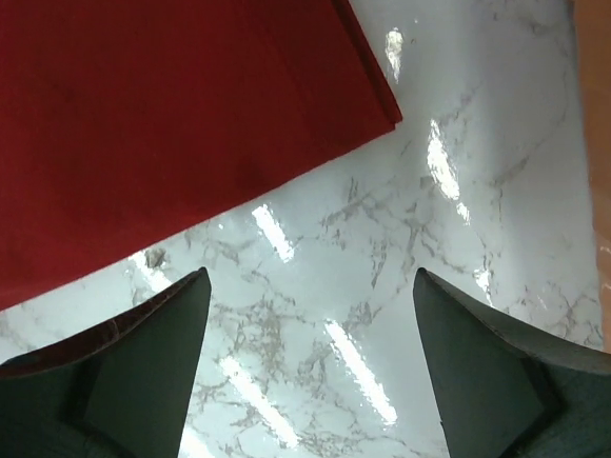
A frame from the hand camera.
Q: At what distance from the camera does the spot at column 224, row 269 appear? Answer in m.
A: Its depth is about 0.187m.
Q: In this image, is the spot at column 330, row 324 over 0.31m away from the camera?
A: Nope.
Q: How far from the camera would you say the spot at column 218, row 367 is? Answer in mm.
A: I'd say 219mm.
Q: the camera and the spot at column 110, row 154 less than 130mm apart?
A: Nope.
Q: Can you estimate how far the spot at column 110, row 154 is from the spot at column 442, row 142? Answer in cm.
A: It comes to 12.7cm.
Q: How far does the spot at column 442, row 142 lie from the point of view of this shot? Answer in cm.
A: I'd say 15.1cm.
